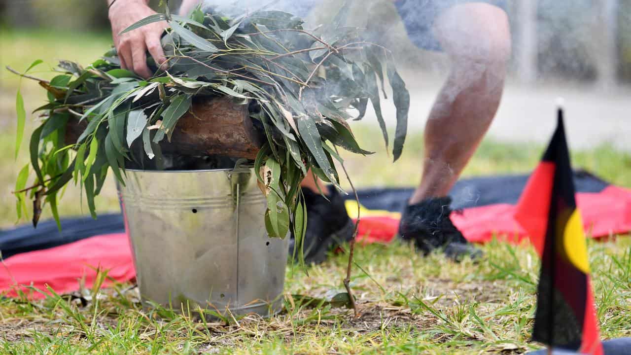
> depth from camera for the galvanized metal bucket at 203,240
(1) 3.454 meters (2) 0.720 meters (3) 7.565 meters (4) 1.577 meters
(4) 1.577 meters
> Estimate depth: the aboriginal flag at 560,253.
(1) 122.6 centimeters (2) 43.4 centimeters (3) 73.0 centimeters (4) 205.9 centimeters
(1) 122.6 centimeters
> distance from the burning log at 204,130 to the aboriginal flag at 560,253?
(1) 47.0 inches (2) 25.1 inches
(2) 25.1 inches
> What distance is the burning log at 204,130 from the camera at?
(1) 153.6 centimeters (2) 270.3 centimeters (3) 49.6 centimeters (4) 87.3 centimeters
(1) 153.6 centimeters
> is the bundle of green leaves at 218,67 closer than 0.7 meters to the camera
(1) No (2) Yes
(1) No
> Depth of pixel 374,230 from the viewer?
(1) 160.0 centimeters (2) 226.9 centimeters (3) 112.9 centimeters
(2) 226.9 centimeters
